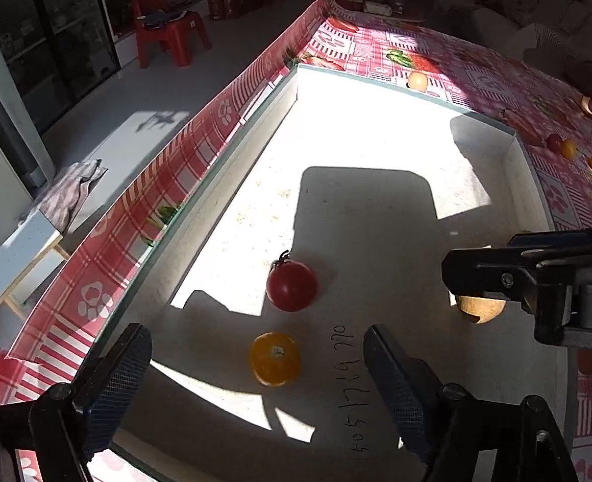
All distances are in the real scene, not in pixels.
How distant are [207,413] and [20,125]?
1.277 meters

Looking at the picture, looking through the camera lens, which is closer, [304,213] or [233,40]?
[304,213]

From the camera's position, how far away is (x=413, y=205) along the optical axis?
0.194 m

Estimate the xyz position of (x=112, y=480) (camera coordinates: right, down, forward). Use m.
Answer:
(-0.076, 0.106, 0.090)

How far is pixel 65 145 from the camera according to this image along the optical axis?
3.779 feet

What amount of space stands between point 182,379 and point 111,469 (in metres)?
0.058

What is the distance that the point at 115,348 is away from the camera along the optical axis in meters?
0.083

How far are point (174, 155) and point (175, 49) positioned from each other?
6.344 feet

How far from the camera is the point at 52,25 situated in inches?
38.31

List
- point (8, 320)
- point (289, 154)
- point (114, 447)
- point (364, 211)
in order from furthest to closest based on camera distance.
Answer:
point (8, 320) → point (289, 154) → point (364, 211) → point (114, 447)

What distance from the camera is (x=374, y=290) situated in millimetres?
156

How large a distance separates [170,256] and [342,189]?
0.114 m

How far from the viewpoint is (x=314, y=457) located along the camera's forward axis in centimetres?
10.7

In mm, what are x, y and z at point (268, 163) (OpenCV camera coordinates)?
(-18, -53, 211)

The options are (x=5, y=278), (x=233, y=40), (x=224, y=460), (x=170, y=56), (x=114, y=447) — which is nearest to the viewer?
(x=114, y=447)

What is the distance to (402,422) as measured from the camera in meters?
0.076

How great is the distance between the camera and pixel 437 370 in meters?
0.131

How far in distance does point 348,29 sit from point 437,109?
1.081 feet

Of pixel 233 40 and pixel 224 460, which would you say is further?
pixel 233 40

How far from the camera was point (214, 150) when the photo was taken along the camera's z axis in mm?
194

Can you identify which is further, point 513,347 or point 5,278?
point 5,278

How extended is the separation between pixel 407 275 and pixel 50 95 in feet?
6.026

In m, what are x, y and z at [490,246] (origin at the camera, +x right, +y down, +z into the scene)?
(0.128, 0.003, 0.178)
